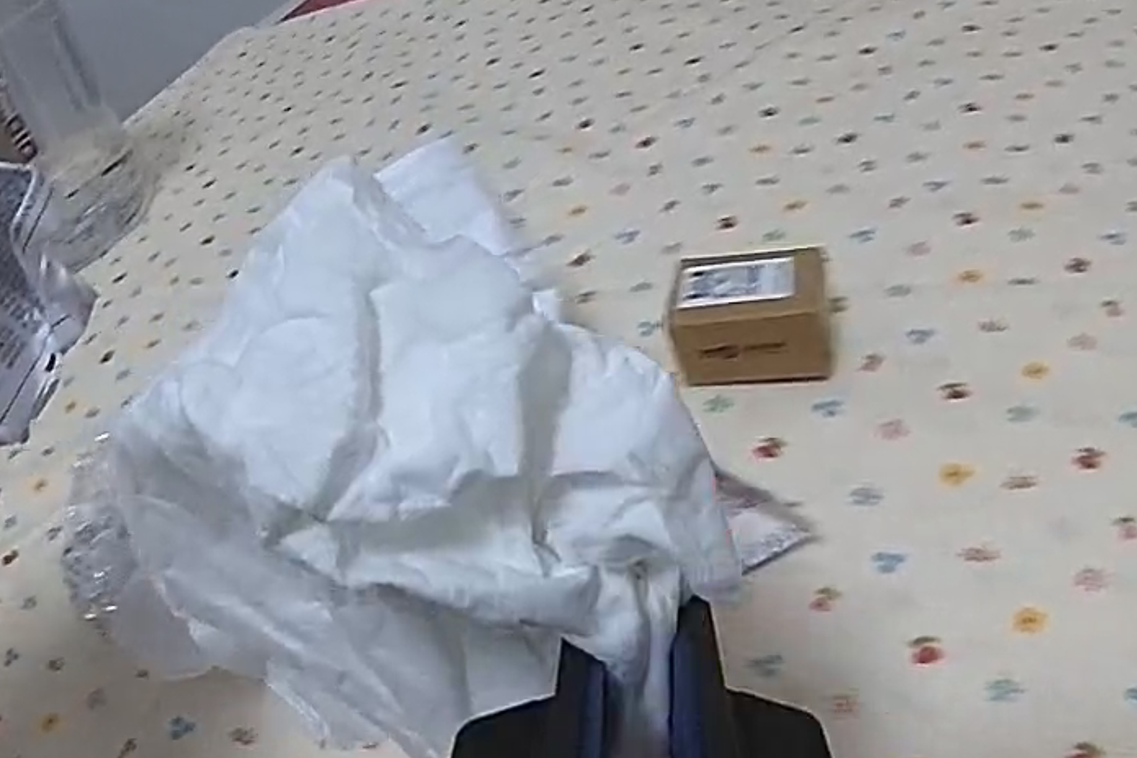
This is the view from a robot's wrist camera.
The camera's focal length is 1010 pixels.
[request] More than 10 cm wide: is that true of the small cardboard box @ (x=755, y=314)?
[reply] nope
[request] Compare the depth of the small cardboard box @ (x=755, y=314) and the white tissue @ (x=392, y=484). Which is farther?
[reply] the small cardboard box
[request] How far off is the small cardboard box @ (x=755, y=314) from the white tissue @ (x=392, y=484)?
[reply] 19.3 cm
